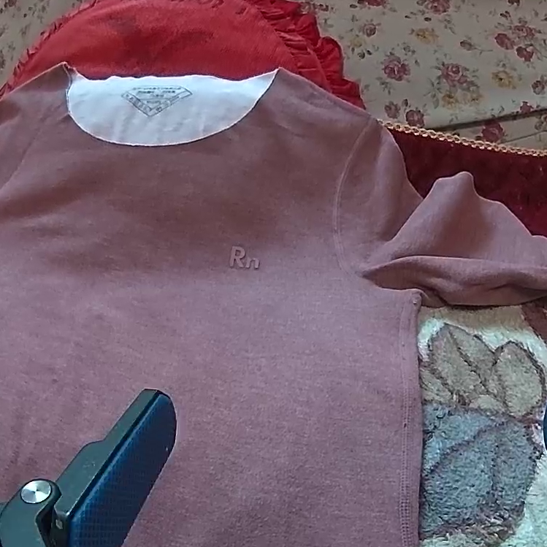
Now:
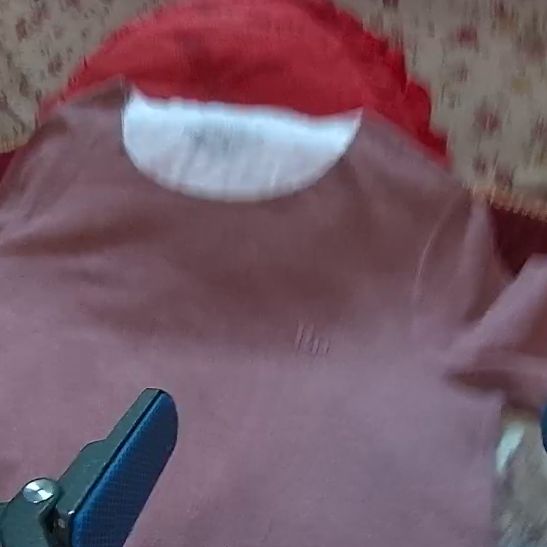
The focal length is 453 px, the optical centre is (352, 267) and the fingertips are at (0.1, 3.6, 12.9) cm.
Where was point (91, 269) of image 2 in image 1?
[49, 224]
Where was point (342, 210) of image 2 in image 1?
[264, 147]
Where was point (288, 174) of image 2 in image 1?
[215, 120]
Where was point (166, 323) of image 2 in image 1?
[118, 259]
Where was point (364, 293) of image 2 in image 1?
[289, 215]
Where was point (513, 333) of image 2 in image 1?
[427, 236]
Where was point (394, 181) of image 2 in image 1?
[308, 118]
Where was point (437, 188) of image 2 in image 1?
[349, 122]
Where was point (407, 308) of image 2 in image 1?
[330, 225]
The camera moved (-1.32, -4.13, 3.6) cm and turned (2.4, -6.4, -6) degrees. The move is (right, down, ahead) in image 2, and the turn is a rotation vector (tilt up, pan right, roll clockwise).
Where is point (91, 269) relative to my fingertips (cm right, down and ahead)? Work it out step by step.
Same point in image 1: (49, 224)
Lens distortion: too large to triangulate
Depth by eye ≈ 26.1 cm
Right of the camera ≈ -17.1 cm
Down from the camera ≈ 0.2 cm
From the fingertips = (right, down, depth) - fingertips = (-17.1, 0.2, 26.1) - (0.1, 3.6, 12.9) = (-17.2, -3.4, 13.2) cm
Would closing now pinch that exact spot? no
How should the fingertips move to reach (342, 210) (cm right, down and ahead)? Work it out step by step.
Same point in image 1: (264, 147)
Lens distortion: too large to triangulate
Depth by eye ≈ 29.0 cm
Right of the camera = (x - centre x) · depth / focal length = (342 - 352) · 29.0 / 453 = -0.6 cm
Down from the camera = (y - centre y) · depth / focal length = (210 - 267) · 29.0 / 453 = -3.6 cm
From the fingertips = (right, down, depth) - fingertips = (-0.6, -3.6, 29.0) - (0.1, 3.6, 12.9) = (-0.7, -7.2, 16.1) cm
Would closing now pinch that exact spot? no
